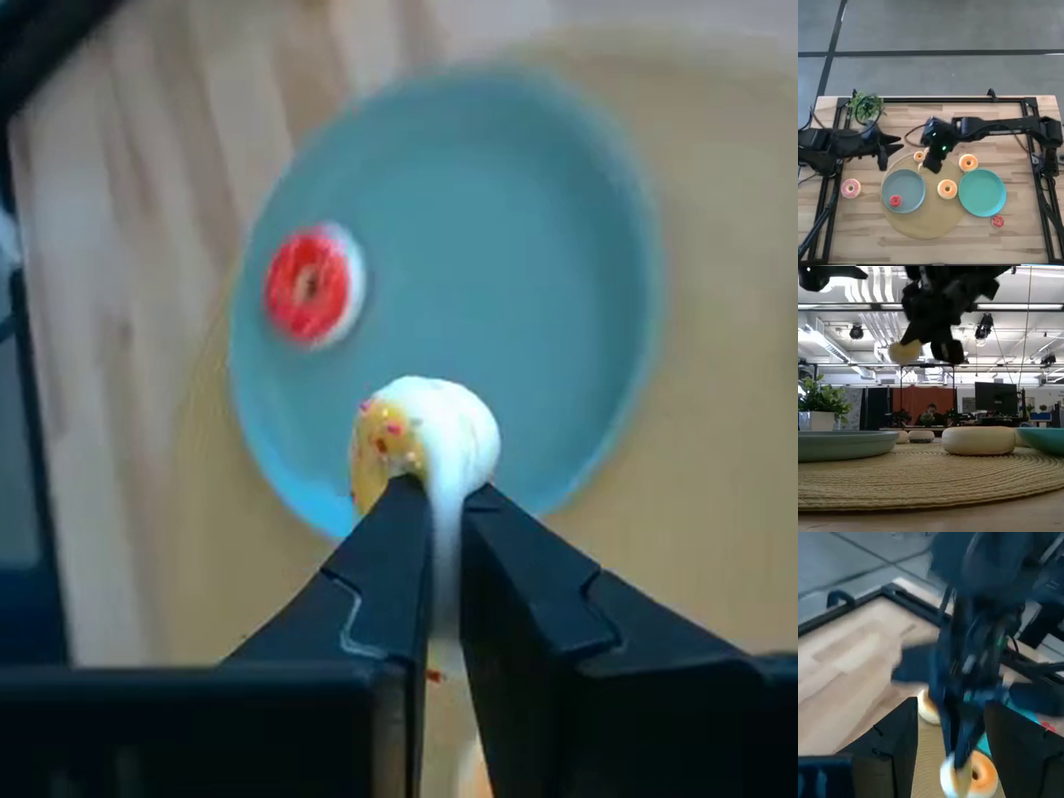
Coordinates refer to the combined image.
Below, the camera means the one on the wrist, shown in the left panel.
How far into the scene is the surface at <340, 606>, counting from the camera? Report lengths in centimetres. Just the number.
=> 6.7
What's the depth of the grey-blue plate at <568, 265> in this frame? Report lengths in centimetres. Just the number.
=> 25.6
Is the surface at <249, 564> nearer to the point the photo was taken from than the surface at <473, 675>? (Y/N)
=> N
Looking from the camera, how much further away is the surface at <269, 317> than the surface at <422, 497>? Report lengths in centimetres. Just the number.
=> 22.3
Please verify whether the lens is less than 20 cm from the pale yellow donut at <422, 439>. (Y/N)
=> Y
Distance of the surface at <13, 708> from the lens? Report lengths in centimetres. Just the number.
=> 3.3
